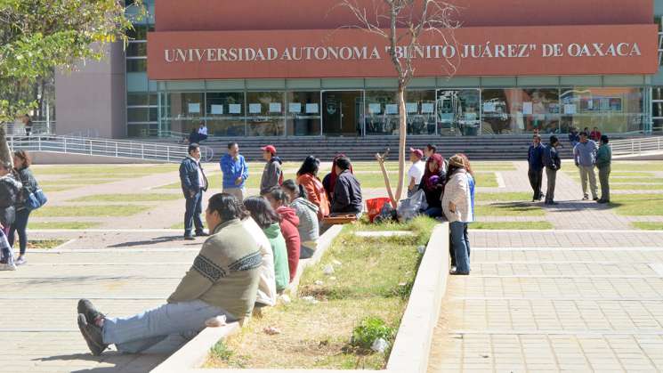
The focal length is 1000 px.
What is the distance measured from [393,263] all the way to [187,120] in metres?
40.5

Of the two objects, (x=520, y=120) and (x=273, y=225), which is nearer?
(x=273, y=225)

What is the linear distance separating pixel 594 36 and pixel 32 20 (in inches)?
1438

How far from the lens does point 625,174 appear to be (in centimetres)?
3331

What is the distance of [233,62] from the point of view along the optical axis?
49.8 metres

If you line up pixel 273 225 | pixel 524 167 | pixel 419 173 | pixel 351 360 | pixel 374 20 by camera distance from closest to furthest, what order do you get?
pixel 351 360
pixel 273 225
pixel 419 173
pixel 524 167
pixel 374 20

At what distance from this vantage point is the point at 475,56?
48750 mm

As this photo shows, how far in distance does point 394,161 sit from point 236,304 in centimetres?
3781

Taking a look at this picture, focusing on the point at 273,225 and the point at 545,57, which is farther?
the point at 545,57

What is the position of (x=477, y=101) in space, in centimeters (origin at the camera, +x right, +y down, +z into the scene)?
(730, -427, 5009)

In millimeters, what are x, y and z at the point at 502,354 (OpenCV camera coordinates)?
(1346, 1325, 7887)

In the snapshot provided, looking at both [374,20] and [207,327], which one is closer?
[207,327]

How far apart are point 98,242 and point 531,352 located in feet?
34.5

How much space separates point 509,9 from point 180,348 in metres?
44.5

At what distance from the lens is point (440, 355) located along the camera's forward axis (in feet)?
26.0

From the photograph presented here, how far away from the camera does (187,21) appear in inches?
1987

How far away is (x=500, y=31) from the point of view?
4866 cm

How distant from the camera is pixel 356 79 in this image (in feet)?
167

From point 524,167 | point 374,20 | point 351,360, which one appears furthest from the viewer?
point 374,20

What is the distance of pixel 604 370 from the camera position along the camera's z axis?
7312mm

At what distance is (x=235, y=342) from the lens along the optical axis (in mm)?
7391

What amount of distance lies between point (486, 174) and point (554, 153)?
1149 centimetres

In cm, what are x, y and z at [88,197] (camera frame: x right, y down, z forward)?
(-634, 28, 2612)
